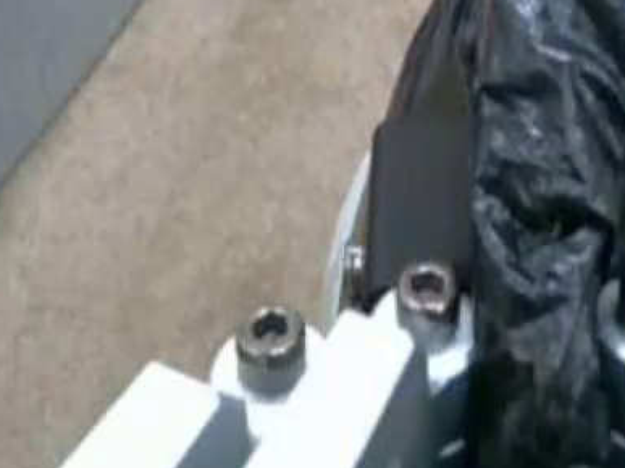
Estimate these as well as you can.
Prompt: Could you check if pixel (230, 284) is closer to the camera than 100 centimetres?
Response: yes

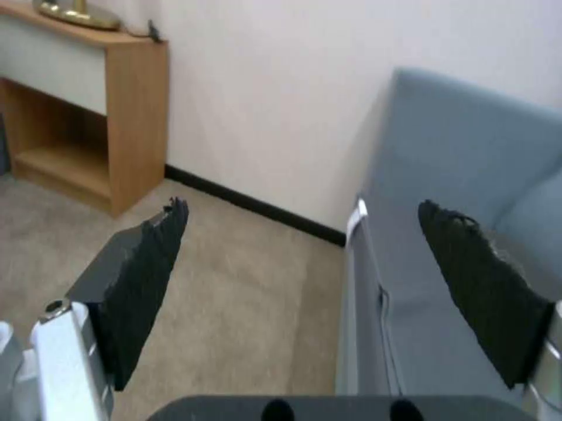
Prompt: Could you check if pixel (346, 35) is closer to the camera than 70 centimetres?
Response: no

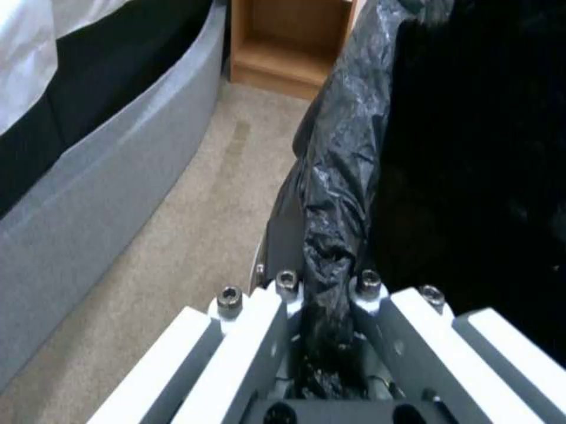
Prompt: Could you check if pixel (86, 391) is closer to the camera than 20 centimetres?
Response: no

